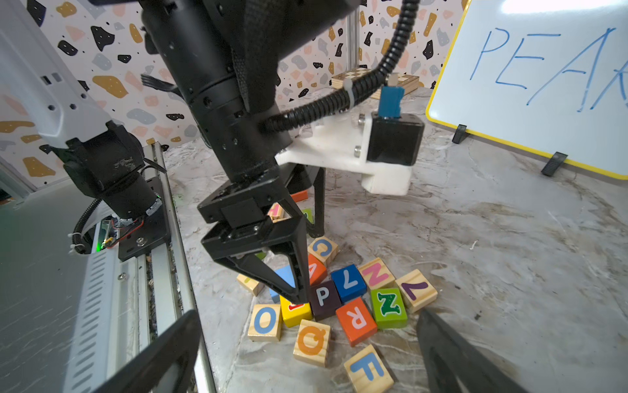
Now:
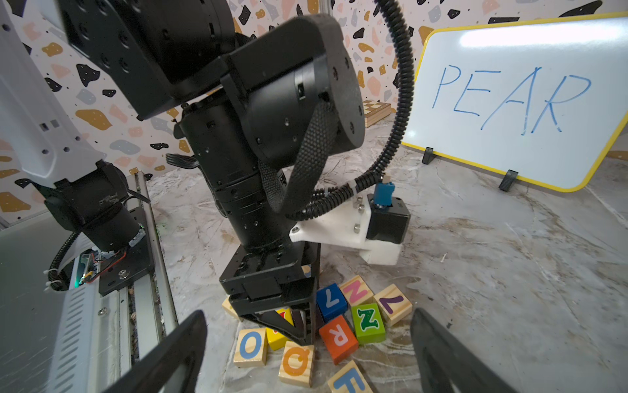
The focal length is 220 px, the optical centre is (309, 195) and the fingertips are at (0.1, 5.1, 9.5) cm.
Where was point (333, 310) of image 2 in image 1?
[351, 291]
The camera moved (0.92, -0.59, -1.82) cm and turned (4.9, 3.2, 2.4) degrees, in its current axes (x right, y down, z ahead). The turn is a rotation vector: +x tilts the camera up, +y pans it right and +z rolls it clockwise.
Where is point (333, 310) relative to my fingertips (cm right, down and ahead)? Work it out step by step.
Same point in image 1: (351, 291)
Lens distortion: small
With the camera's turn undone = (351, 291) rotated by (-4.9, -3.2, -2.4) degrees = (344, 312)
Parallax in x = 344 - 333 = 11 px
Pixels from centre = 344 - 309 = 35 px
Depth = (focal length * move right - pixels from centre * move ahead) / parallax = (220 * 0.92 - 35 * (-1.82)) / 11 = (202.4 - (-63.7)) / 11 = 266.1 / 11 = 24.2 cm
Right of the camera: about 2.6 cm
Down from the camera: about 11.8 cm
From the fingertips = (right, down, depth) - fingertips = (2.6, 11.8, 24.2) - (0.1, 5.1, 9.5) = (2.5, 6.7, 14.7) cm
Between the fingers? no
